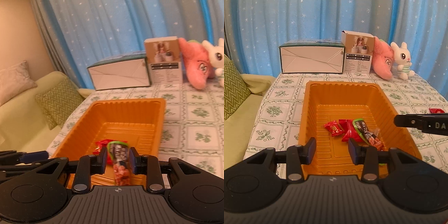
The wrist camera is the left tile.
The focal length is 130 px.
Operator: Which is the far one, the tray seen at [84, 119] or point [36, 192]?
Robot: I'd go with the tray seen at [84, 119].
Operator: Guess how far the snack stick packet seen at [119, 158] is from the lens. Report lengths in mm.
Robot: Depth: 234 mm.
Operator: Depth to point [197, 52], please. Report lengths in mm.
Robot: About 370 mm.
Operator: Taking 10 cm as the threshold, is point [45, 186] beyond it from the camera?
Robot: No
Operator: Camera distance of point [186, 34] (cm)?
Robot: About 49.4 cm from the camera.
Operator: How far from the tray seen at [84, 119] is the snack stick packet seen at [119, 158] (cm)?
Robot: Around 15.5 cm.
